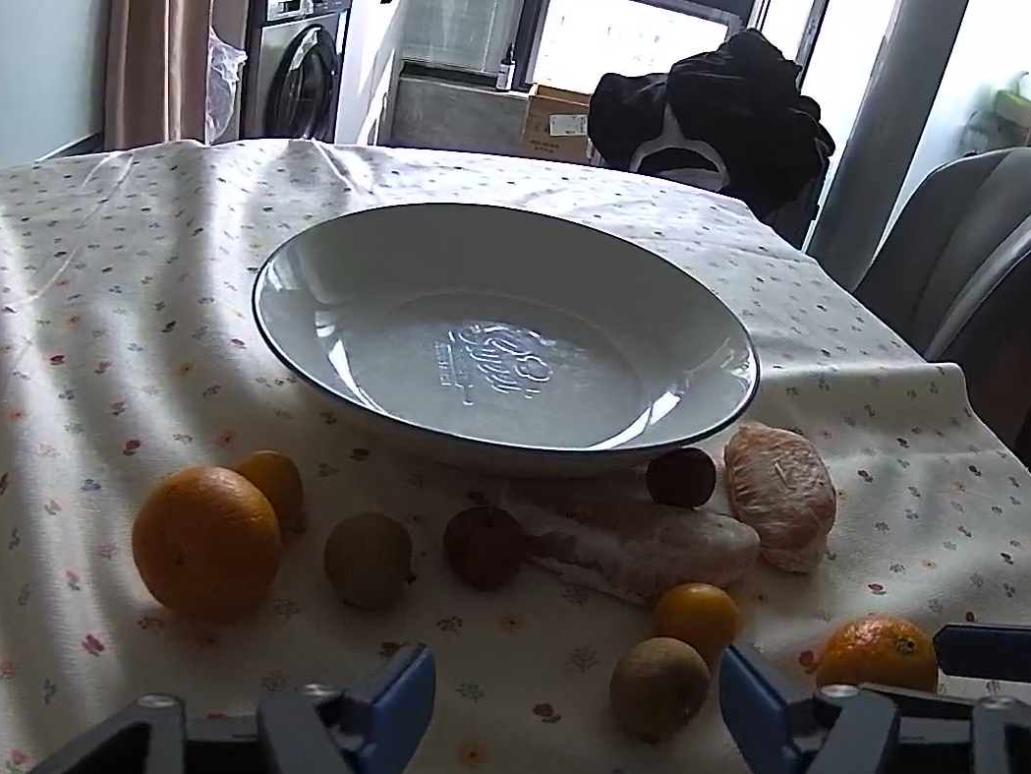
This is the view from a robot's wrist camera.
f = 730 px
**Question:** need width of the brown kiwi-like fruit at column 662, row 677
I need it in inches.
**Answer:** 1.2 in

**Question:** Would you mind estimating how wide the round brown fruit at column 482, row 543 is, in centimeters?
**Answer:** 2.5 cm

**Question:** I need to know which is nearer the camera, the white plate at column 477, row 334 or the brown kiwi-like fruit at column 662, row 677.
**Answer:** the brown kiwi-like fruit

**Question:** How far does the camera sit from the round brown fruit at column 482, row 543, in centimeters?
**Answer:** 21.8 cm

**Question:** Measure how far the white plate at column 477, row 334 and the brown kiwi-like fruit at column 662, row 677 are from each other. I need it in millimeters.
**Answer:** 194 mm

